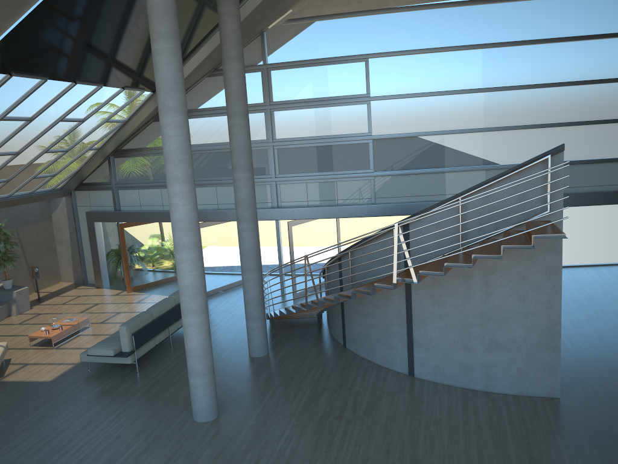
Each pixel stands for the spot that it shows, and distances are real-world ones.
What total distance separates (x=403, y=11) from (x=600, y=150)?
18.2 feet

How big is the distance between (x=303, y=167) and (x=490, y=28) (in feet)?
17.4

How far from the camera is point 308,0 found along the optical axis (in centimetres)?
1263

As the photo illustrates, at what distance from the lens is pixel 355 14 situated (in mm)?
12284

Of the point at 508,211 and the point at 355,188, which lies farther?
the point at 355,188

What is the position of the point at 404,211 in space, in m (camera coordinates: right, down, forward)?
(2.27, -0.49, 12.69)

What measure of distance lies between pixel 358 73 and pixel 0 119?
295 inches

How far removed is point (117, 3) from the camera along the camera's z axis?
817 cm

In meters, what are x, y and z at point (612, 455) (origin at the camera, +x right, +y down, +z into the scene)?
(3.60, 2.65, 6.35)

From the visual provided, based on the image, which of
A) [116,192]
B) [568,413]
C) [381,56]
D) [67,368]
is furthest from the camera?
[116,192]

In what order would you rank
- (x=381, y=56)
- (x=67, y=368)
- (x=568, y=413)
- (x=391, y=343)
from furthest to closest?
(x=381, y=56)
(x=67, y=368)
(x=391, y=343)
(x=568, y=413)

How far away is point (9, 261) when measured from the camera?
13685mm

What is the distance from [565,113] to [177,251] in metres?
9.58

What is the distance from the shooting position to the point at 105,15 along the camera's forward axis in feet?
27.2

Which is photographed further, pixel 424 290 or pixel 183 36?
pixel 183 36

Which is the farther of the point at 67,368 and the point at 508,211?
the point at 67,368

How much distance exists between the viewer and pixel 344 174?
12992 mm

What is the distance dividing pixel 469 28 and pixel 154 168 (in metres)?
8.65

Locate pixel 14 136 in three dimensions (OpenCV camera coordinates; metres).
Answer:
(-5.76, -1.86, 10.45)

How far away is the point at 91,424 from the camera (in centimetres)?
792

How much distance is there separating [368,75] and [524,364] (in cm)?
751

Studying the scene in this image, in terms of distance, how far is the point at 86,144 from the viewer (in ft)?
42.8

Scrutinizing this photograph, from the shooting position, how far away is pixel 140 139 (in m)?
14.5
